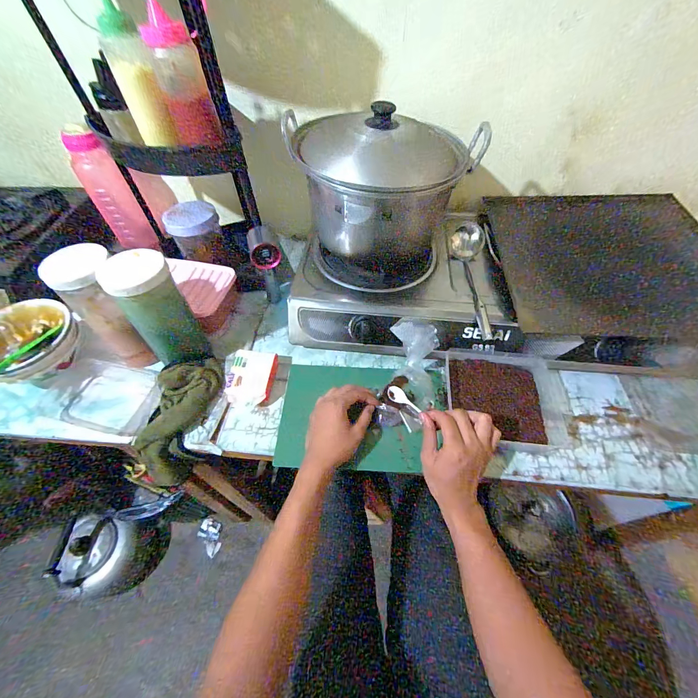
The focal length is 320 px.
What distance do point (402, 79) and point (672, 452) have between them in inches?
31.07

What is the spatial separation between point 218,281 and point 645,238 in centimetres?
80.4

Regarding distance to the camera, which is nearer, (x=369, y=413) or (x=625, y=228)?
(x=369, y=413)

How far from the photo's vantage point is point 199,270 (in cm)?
67.6

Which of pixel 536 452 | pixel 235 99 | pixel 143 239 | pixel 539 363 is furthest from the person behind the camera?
pixel 143 239

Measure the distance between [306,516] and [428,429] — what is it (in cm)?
20.2

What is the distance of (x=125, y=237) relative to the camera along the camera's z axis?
2.590 ft

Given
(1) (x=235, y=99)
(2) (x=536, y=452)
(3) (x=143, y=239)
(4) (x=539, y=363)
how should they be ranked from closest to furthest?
(2) (x=536, y=452) → (4) (x=539, y=363) → (1) (x=235, y=99) → (3) (x=143, y=239)

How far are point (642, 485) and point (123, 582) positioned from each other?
74.6 cm

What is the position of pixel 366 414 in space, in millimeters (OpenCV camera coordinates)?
(28, 104, 504)

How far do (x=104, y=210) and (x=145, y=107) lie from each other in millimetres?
370

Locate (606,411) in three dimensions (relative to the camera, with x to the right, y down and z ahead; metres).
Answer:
(0.432, 0.105, 0.536)

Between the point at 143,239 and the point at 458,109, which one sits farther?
the point at 143,239

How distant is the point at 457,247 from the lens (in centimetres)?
62.2

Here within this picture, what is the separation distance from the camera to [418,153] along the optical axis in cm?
54.7

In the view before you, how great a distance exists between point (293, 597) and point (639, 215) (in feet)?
2.735

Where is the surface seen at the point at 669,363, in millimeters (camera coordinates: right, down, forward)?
(561, 25, 559)

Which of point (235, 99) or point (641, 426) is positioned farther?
point (235, 99)

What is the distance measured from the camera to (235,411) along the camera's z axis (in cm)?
53.9

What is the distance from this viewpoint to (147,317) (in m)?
0.504

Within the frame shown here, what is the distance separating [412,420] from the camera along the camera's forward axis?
506 millimetres

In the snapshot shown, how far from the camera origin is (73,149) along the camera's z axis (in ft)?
2.135

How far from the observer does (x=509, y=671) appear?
1.132 ft
